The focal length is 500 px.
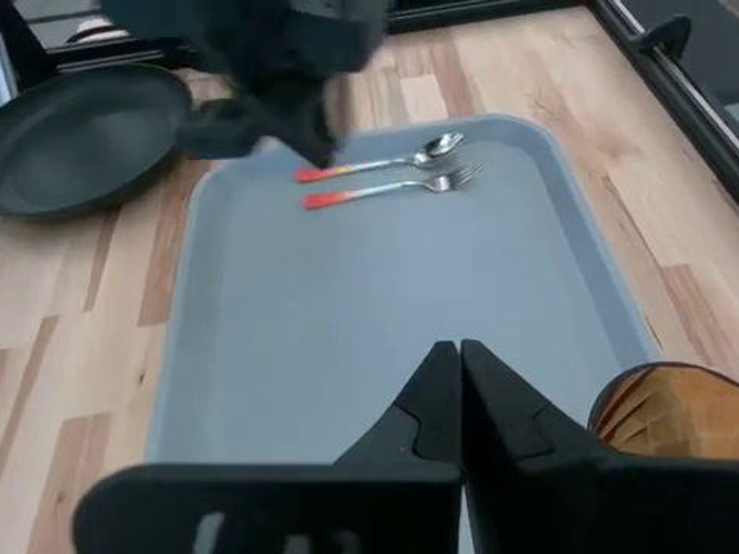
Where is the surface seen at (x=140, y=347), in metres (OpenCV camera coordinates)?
(-0.185, 0.057, 0.421)

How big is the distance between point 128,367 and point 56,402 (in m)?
0.057

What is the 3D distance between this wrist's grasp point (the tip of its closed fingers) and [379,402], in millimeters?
264

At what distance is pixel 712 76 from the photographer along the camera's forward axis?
6.431 feet

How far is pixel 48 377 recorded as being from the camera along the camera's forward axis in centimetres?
41.6

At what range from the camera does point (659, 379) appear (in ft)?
0.749

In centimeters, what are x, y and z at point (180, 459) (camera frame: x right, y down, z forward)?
(-12.8, 12.5, 34.9)

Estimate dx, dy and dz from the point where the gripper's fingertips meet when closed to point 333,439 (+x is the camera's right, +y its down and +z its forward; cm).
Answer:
(-4.2, 9.3, 24.3)

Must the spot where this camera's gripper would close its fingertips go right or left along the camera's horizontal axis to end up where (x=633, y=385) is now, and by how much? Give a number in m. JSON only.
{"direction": "right", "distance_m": 0.108}

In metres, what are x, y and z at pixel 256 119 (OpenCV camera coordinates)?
(-0.064, -0.090, 0.292)

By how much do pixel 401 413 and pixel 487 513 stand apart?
22mm

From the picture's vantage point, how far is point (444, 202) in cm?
47.0

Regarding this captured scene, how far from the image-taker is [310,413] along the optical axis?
0.365m

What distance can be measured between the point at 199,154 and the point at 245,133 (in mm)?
32

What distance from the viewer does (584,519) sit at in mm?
44

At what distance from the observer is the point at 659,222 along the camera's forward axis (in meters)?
0.423

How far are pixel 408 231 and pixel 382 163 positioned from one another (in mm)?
94

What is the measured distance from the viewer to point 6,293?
479 millimetres

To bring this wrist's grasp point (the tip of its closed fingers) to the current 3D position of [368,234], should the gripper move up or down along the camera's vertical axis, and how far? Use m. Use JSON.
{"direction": "up", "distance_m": 0.058}

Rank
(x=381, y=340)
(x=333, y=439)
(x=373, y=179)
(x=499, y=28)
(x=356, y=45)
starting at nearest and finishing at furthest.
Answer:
(x=356, y=45)
(x=333, y=439)
(x=381, y=340)
(x=373, y=179)
(x=499, y=28)

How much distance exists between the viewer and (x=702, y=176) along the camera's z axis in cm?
44.7

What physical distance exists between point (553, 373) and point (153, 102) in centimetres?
54.2

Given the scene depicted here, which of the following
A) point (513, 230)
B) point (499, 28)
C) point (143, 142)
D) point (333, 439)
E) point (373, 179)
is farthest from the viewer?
point (499, 28)

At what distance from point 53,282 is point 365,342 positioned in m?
0.303

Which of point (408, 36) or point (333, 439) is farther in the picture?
point (408, 36)

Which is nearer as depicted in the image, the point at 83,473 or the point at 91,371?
the point at 83,473
